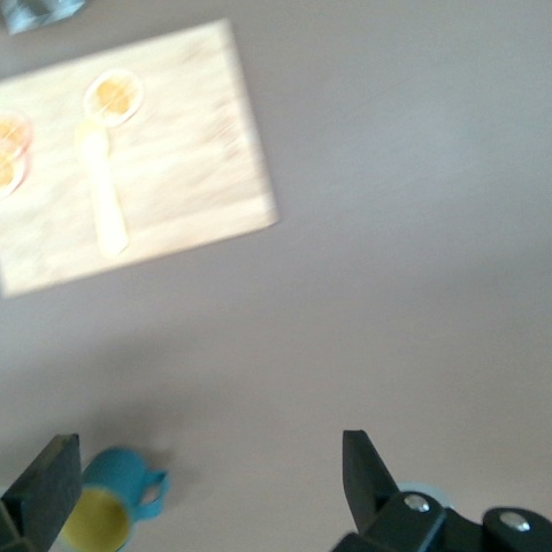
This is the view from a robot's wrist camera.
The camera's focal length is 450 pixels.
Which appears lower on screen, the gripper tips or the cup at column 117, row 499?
the cup at column 117, row 499
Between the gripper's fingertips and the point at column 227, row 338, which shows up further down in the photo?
the gripper's fingertips
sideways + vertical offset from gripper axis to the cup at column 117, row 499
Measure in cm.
11.5 to the left, 20.3 down
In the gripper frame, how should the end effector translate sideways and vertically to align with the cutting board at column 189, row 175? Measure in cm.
4.6 to the left, 13.6 up
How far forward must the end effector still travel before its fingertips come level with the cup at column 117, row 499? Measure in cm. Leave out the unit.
27.3
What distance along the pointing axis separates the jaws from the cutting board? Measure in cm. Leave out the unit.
36.6
